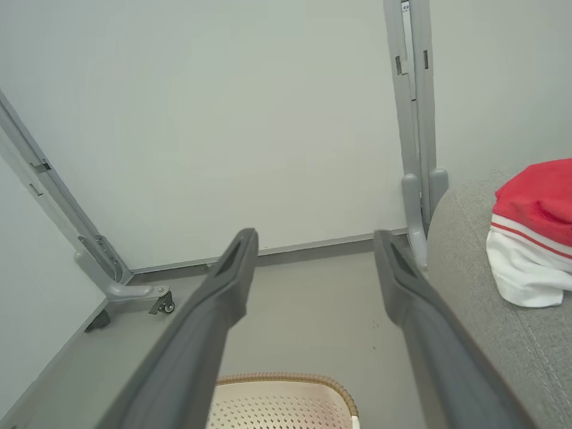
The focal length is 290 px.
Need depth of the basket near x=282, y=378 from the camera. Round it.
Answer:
45 centimeters
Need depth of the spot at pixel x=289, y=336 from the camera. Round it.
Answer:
69 centimeters
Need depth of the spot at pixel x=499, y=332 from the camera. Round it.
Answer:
25 centimeters
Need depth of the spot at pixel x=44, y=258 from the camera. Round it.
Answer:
77 centimeters
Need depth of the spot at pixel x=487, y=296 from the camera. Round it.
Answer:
27 centimeters
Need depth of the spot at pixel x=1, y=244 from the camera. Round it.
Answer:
69 centimeters
